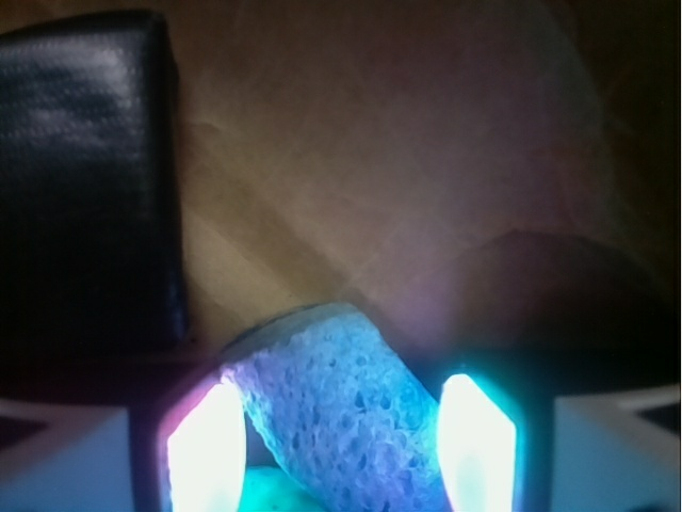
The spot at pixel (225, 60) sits 2.7 in from the camera.
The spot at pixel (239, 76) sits 2.7 in from the camera.
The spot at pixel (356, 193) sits 2.9 in from the camera.
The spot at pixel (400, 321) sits 3.0 in from the camera.
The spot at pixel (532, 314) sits 3.1 in from the camera.
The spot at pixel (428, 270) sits 3.0 in from the camera.
